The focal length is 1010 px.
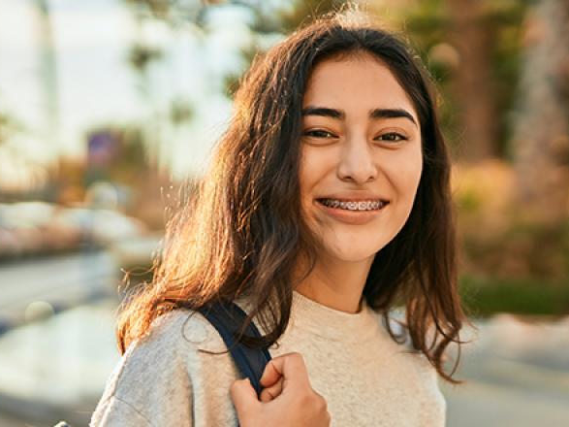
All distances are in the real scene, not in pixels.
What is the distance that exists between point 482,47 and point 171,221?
63.3 ft

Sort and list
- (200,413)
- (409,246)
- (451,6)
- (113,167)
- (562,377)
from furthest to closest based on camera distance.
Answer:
(113,167)
(451,6)
(562,377)
(409,246)
(200,413)

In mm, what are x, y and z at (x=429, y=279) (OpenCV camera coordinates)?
(303, 139, 2110)

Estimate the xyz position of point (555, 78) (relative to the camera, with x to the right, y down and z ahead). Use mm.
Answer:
(4062, -2024, 15109)

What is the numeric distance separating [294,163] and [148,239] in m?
25.0

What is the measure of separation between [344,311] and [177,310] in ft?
1.32

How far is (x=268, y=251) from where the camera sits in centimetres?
165

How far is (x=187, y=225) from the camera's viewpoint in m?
1.86

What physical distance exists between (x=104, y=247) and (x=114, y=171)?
134 ft

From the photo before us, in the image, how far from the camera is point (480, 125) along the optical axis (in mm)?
21078

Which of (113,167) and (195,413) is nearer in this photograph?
(195,413)

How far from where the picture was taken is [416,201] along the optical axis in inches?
81.6

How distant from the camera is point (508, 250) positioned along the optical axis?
14611 mm

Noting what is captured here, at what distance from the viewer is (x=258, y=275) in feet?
5.39

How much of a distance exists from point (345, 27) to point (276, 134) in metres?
0.28

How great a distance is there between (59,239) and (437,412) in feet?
111

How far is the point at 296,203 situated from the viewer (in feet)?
5.50

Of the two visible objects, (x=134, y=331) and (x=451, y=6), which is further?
(x=451, y=6)

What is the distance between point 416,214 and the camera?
2065 mm

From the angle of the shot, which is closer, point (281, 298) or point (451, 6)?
point (281, 298)

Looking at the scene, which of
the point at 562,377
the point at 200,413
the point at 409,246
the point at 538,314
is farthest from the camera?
the point at 538,314

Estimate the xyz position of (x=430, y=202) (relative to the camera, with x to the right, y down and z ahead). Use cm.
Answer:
(30, -2, 206)

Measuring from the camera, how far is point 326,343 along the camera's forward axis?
176 centimetres
